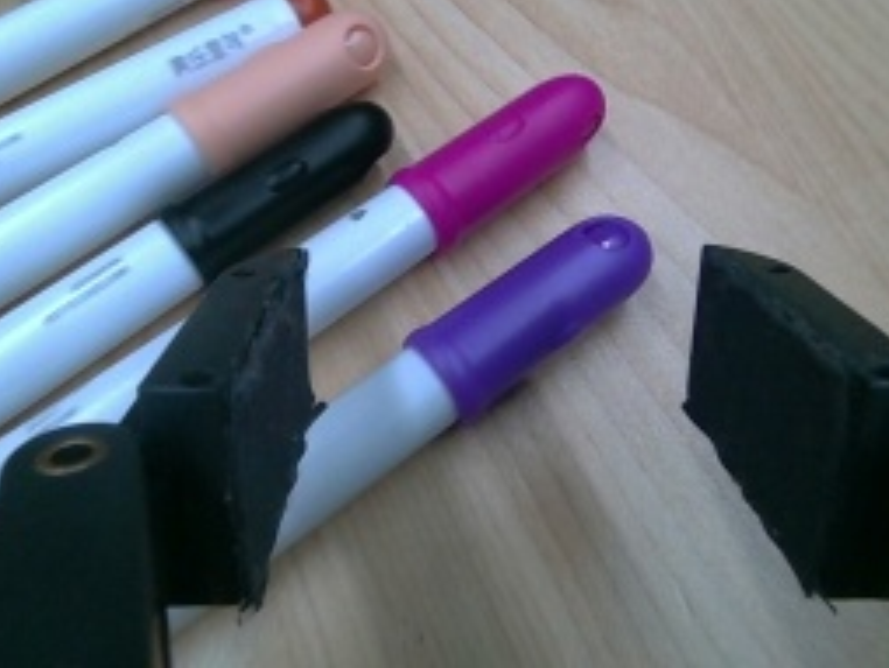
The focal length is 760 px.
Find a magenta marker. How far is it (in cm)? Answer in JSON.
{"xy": [460, 187], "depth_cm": 13.7}
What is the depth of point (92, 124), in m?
0.142
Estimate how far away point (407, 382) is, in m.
0.119
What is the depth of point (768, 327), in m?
0.081
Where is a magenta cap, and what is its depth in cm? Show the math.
Position in the image: (533, 134)
Endpoints: (485, 119), (531, 186)
Size in pixels = √((531 - 485)² + (186 - 119)²) = 81 px
Actual size ≈ 1.5 cm
Depth = focal length × actual size / size in pixels = 760 × 1.5 / 81 = 14.1 cm
